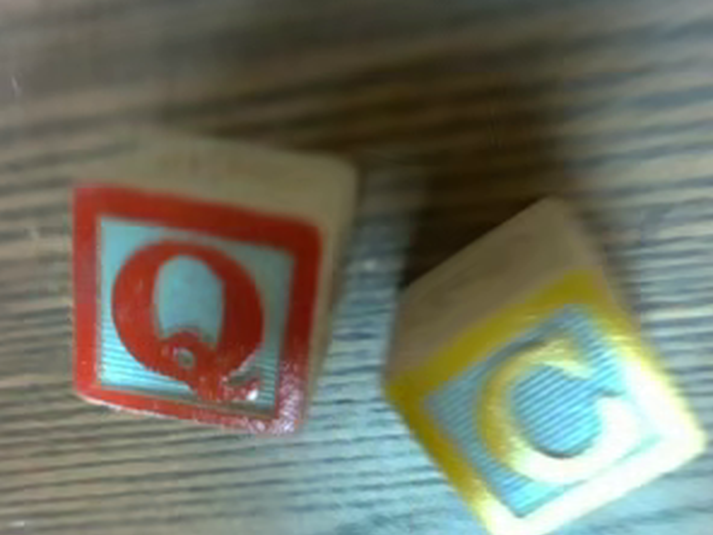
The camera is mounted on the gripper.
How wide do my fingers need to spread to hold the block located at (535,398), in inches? 1.2 inches
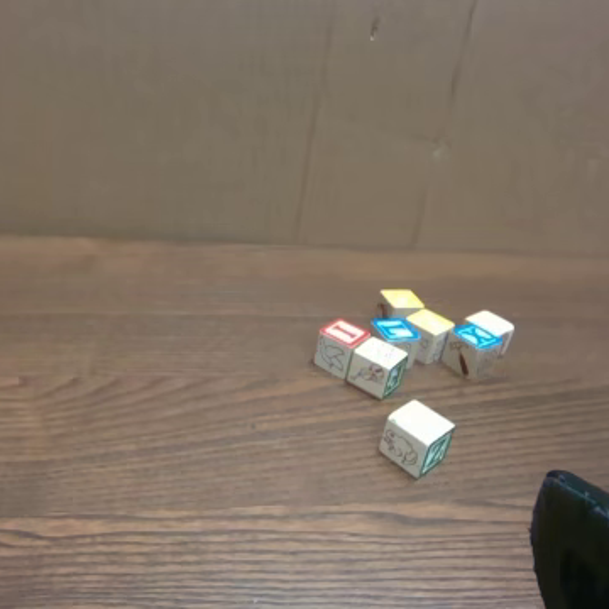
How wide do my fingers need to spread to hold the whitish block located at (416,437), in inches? 1.6 inches
